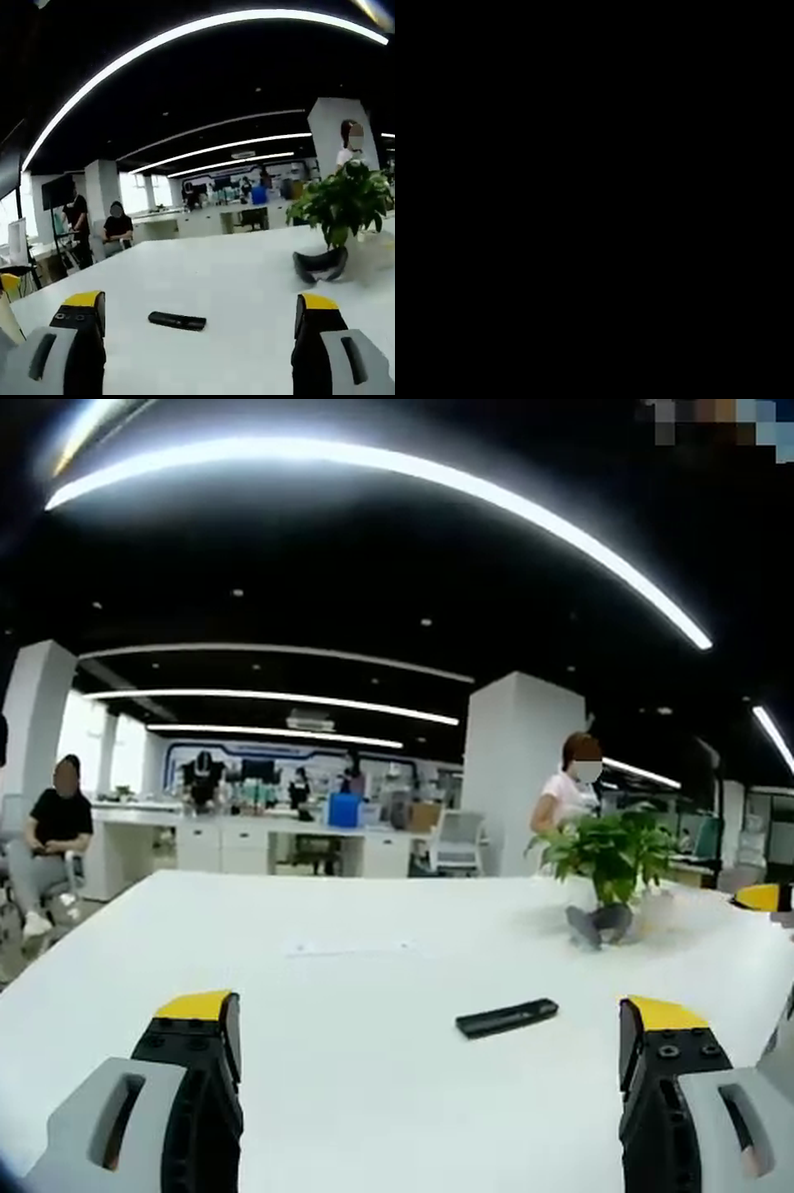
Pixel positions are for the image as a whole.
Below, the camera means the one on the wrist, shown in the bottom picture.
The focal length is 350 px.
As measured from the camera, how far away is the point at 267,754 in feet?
17.21

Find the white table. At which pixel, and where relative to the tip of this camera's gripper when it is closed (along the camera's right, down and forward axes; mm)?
[350,979], offset (-87, 220, 369)

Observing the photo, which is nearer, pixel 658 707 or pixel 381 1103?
pixel 381 1103

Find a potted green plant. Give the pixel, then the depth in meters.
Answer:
(609, 859), 0.693 meters

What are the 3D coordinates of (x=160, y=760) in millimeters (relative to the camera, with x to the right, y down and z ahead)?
(-4094, -691, 4990)

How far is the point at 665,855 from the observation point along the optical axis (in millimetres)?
638

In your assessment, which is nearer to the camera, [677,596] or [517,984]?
[517,984]

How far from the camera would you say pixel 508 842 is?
3181mm

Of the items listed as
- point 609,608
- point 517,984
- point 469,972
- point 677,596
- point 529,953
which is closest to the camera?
point 517,984

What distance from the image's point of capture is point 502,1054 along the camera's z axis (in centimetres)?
30.6

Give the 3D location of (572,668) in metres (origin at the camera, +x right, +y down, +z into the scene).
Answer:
(1.652, -1.270, 2.942)

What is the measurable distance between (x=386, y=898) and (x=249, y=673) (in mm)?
3969

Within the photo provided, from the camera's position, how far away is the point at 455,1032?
1.165 ft

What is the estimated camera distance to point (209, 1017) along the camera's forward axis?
79 millimetres

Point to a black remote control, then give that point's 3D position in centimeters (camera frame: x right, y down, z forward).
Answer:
(508, 1020), at (13.6, 28.3, 36.0)

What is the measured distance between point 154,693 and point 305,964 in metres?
5.42

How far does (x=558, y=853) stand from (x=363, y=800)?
297.1 cm

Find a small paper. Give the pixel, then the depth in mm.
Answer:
(330,947), 598 mm

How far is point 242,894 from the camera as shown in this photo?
86.3 cm

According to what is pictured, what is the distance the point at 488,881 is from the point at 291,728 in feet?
15.37

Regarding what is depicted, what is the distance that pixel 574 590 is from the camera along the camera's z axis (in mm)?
1815
